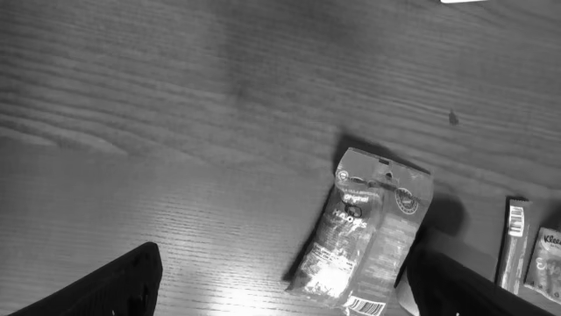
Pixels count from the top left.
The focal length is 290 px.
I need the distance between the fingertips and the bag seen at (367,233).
19.2 cm

